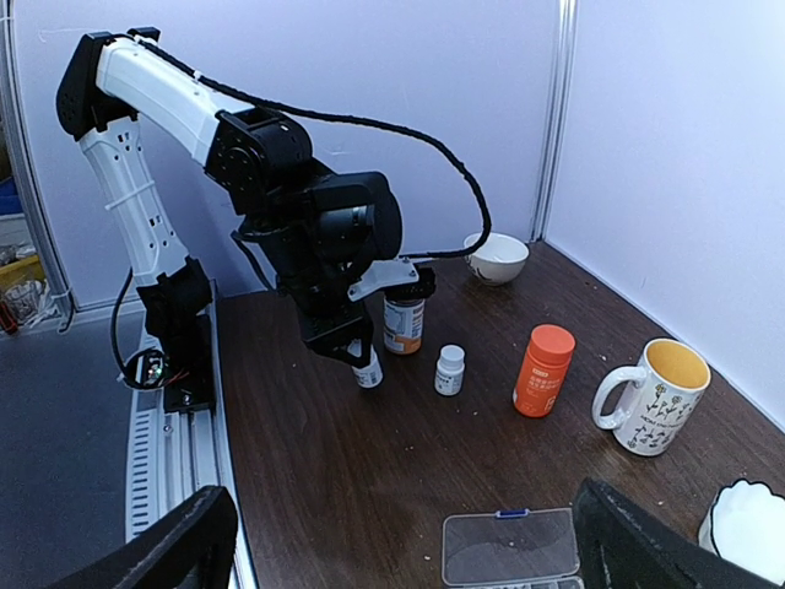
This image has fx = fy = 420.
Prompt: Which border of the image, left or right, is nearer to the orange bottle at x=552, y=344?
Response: right

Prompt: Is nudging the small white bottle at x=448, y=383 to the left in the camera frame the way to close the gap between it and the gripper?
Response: yes

